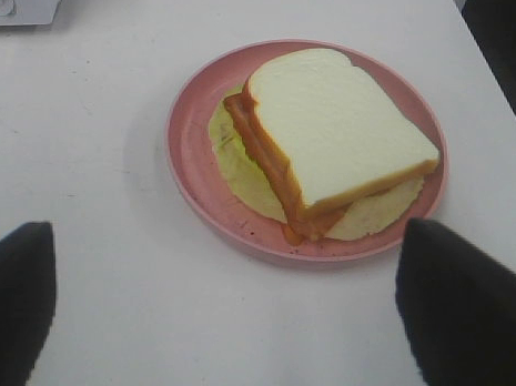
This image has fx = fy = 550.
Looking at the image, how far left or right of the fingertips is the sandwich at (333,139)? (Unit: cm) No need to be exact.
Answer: From here, 8 cm to the right.
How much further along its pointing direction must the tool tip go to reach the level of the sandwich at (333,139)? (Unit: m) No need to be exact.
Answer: Around 0.25 m forward.
